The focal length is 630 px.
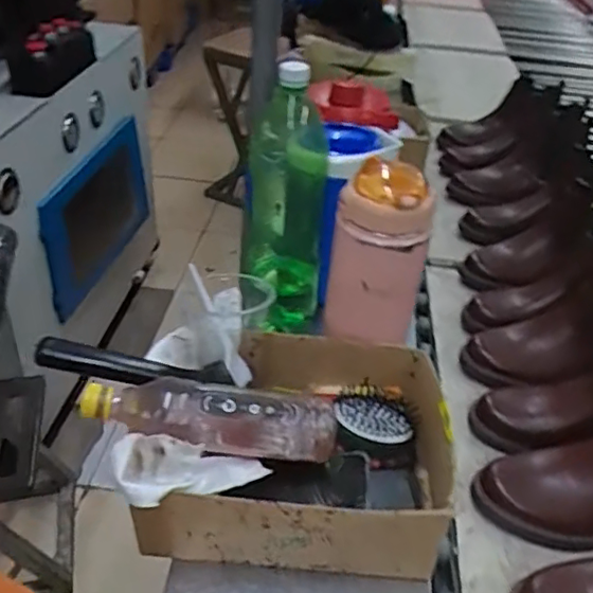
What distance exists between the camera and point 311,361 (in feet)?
2.178

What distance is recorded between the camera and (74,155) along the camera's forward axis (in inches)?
55.76

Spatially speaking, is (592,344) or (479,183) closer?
(592,344)

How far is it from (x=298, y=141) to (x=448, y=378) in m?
0.359

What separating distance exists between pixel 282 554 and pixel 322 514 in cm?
7.7

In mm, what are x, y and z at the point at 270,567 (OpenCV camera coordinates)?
(-23, 239, 555)

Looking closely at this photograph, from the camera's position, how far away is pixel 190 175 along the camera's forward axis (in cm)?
261.0

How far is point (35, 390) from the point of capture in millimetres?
1233

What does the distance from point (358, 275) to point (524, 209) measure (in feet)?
1.753

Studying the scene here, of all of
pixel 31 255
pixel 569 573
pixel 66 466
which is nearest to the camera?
pixel 569 573

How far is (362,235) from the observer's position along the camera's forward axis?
1.943ft

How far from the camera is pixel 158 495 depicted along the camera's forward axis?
481 mm

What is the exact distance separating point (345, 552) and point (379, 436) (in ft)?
0.354

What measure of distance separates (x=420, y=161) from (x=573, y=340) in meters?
0.492

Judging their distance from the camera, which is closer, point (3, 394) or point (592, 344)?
point (592, 344)

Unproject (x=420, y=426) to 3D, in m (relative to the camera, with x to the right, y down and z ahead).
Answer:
(0.117, 0.122, 0.590)

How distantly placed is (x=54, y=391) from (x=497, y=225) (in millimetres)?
1042

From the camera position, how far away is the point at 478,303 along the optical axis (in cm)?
87.4

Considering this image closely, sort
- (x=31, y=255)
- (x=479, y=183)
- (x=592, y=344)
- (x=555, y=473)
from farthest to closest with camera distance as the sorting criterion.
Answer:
(x=31, y=255)
(x=479, y=183)
(x=592, y=344)
(x=555, y=473)

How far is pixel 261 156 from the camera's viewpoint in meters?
0.654

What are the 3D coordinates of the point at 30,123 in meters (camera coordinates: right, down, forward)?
(-0.512, -0.333, 1.205)

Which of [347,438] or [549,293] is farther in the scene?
[549,293]

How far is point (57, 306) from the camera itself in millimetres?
1392
